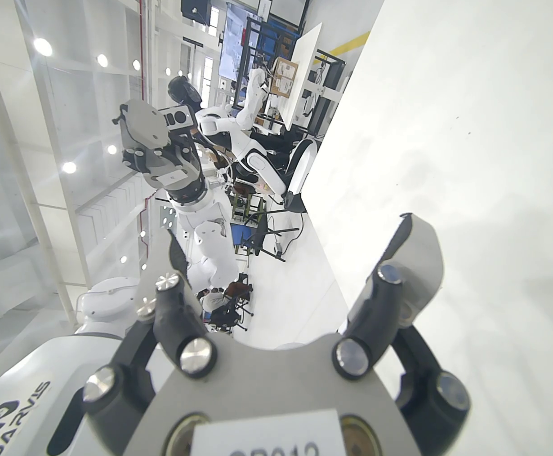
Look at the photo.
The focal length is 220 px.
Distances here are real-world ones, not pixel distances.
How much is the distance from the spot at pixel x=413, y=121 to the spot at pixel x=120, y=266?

6.49 m

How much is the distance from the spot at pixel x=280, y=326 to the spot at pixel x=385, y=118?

2.69 m

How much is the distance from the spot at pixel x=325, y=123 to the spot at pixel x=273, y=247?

1.92 m

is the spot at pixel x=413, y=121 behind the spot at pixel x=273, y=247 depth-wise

no

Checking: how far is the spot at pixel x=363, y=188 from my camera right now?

0.35 m

